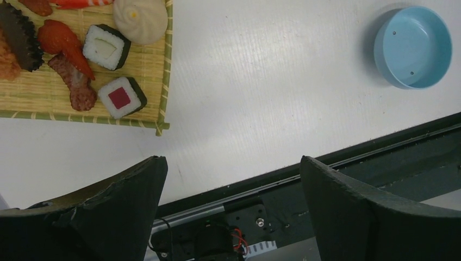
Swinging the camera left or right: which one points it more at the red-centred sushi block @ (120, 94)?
left

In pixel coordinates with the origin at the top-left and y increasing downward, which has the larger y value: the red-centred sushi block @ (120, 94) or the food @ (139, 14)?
the red-centred sushi block

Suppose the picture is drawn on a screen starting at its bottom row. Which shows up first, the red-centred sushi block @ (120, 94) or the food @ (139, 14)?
the red-centred sushi block

